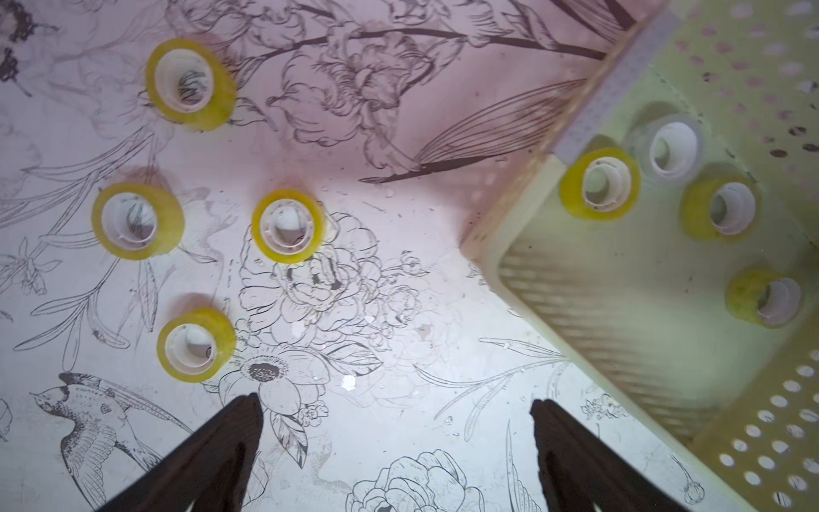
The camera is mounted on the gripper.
<question>Check whether the tape roll at pixel (192, 88) sits less than 40 centimeters away from the jaw tips.</question>
<answer>Yes</answer>
